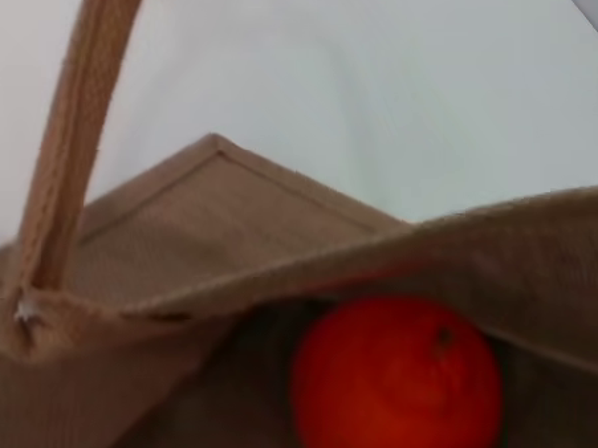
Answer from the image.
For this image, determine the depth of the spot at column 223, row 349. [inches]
about 13.4 inches
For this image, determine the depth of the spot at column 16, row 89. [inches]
about 18.5 inches
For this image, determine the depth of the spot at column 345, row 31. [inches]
about 20.6 inches
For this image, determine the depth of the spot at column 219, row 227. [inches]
about 15.5 inches
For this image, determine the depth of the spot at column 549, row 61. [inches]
about 20.3 inches
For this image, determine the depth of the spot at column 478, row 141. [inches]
about 18.2 inches
